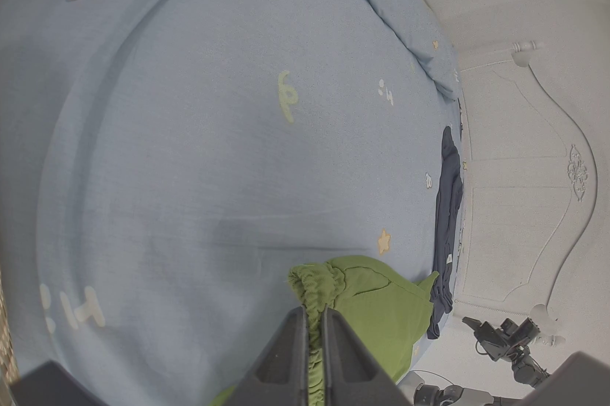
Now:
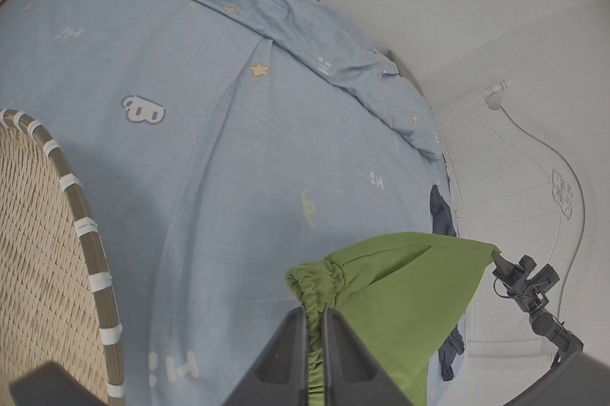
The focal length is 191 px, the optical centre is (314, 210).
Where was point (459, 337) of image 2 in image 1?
[449, 294]
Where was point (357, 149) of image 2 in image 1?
[364, 50]
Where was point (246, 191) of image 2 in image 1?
[191, 57]
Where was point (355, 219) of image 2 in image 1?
[354, 127]
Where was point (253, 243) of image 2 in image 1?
[189, 127]
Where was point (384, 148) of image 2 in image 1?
[398, 63]
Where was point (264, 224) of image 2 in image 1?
[211, 102]
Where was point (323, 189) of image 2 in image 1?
[312, 76]
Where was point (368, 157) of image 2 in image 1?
[377, 64]
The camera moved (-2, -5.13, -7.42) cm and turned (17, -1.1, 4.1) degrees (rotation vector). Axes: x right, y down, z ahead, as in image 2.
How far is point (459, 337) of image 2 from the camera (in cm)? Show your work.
Same point in image 1: (449, 294)
Lens distortion: too large to triangulate
Depth by eye ≈ 52.9 cm
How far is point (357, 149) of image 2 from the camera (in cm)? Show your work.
Same point in image 1: (364, 50)
Lens distortion: too large to triangulate
Depth by eye ≈ 37.5 cm
